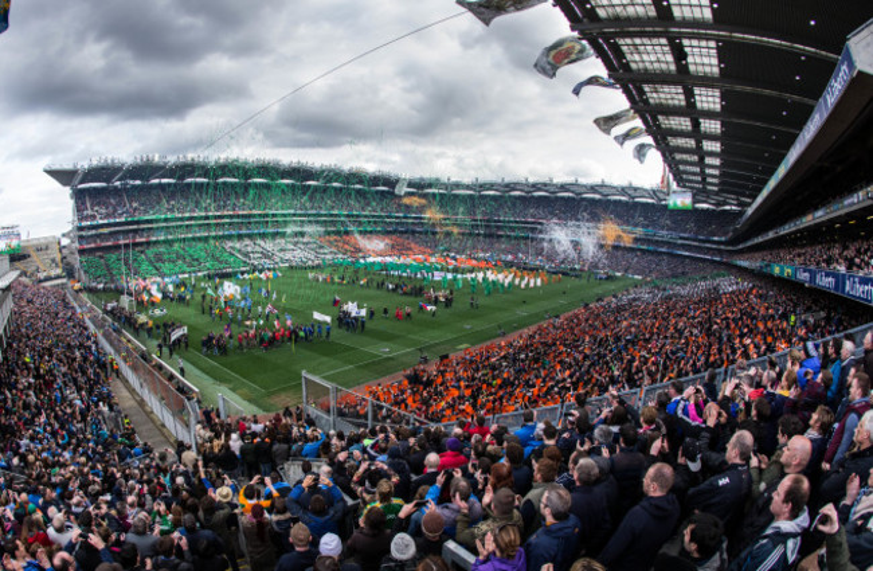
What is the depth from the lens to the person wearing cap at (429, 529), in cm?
408.6
